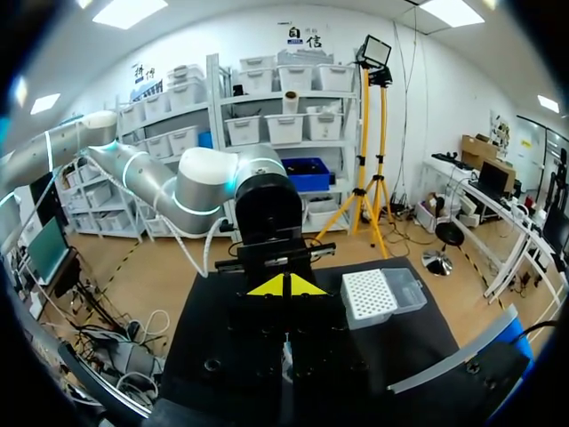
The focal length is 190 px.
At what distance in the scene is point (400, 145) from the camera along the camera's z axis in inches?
75.06

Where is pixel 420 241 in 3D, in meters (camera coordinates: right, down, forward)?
(1.450, 0.361, 1.660)

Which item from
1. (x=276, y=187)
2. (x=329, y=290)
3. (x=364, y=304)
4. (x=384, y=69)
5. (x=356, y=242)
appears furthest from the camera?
(x=356, y=242)

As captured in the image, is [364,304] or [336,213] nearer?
[364,304]

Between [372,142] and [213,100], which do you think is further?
[372,142]

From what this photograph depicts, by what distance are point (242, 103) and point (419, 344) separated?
208.5 centimetres

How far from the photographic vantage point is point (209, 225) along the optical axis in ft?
1.122

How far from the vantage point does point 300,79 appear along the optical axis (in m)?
1.232

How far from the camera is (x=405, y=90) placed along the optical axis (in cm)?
158.0

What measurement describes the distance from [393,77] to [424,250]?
196.0cm

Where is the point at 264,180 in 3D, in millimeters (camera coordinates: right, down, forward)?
(-23, -27, 178)

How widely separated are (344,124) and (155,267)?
243.6 centimetres

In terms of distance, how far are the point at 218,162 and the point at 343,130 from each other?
1756 millimetres

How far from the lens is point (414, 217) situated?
204.7cm

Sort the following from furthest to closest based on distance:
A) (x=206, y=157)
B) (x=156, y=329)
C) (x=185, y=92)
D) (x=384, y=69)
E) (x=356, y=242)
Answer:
(x=356, y=242) → (x=185, y=92) → (x=384, y=69) → (x=156, y=329) → (x=206, y=157)

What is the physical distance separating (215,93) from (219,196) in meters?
1.360

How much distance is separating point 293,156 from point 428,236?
182.9 cm

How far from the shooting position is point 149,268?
1.487m

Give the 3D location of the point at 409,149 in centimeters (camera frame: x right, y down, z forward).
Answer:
(154.1, -74.6, 194.8)

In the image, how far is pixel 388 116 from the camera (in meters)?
1.762

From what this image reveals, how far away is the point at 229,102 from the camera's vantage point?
4.145 ft

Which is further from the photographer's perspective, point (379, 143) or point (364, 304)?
point (379, 143)

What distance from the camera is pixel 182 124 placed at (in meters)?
1.704
